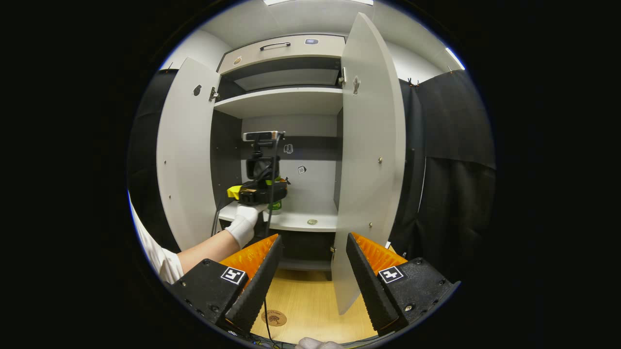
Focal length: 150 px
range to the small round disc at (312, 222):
469 mm.
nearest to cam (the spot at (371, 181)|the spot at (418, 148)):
The spot at (371, 181).
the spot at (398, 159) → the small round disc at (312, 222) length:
387 mm.
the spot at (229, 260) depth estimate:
86 mm.
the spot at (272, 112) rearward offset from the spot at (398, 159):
385 mm.
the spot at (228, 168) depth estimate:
550 mm.
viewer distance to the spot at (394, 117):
118 mm.
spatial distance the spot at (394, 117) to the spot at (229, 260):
216 mm.
